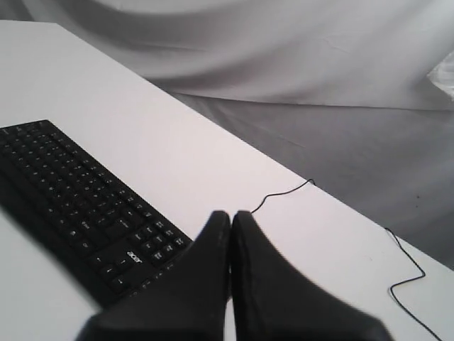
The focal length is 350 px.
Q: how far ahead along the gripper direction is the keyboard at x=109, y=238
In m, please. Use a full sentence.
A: To be level with the keyboard at x=109, y=238, the gripper must still advance 0.271 metres.
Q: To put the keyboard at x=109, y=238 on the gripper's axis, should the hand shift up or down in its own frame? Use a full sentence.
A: To aim directly at the keyboard at x=109, y=238, the end effector must shift, in its own frame, down.
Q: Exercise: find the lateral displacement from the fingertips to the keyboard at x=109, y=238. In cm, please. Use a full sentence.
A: In the left-right direction, the keyboard at x=109, y=238 is displaced from the claw by 14.3 centimetres to the left.
